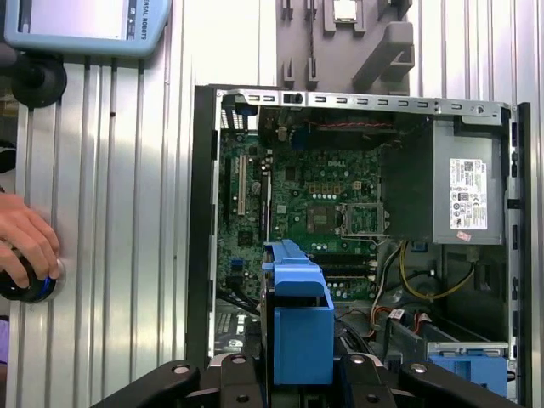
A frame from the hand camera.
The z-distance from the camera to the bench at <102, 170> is 503 mm.
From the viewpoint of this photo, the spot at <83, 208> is 500 mm away.
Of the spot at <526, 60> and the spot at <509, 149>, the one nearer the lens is the spot at <509, 149>.
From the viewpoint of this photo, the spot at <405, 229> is 428 mm away.
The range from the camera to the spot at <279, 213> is 496 mm.
